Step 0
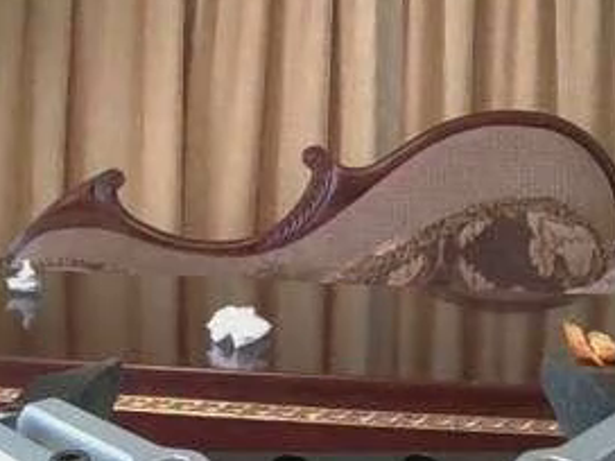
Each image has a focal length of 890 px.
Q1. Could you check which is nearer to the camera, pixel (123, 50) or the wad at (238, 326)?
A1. the wad at (238, 326)

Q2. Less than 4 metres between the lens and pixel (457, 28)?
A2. yes

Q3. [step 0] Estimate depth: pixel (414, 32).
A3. around 2.85 metres

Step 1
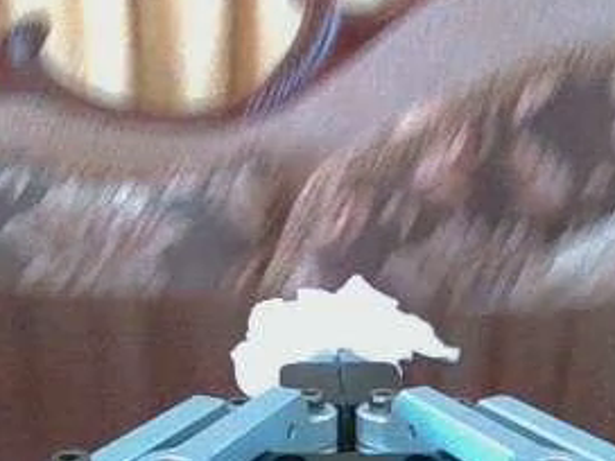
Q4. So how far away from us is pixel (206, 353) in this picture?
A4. around 0.51 metres

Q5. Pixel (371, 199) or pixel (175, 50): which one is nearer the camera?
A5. pixel (371, 199)

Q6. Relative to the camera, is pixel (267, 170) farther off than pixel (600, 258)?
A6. yes

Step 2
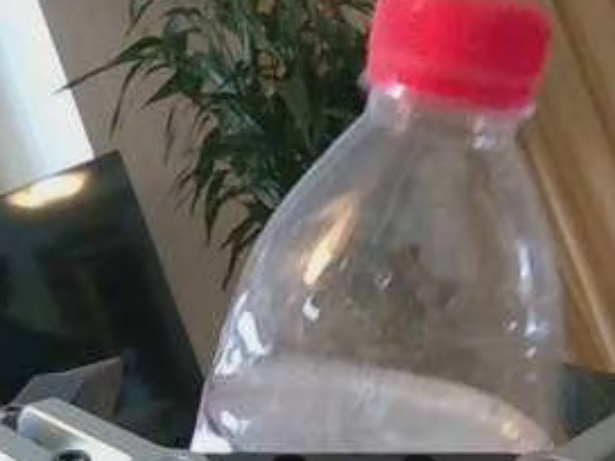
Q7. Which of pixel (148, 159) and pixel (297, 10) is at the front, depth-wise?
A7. pixel (297, 10)

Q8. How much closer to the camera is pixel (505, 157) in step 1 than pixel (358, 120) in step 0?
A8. 1.37 metres

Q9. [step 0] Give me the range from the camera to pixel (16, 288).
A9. around 1.05 metres

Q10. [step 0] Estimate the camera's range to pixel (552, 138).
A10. around 2.29 metres

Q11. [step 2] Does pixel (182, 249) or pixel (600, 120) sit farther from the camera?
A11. pixel (182, 249)

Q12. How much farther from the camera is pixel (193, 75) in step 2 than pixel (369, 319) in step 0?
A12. 1.25 metres

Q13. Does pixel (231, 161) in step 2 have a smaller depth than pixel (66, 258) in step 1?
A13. no

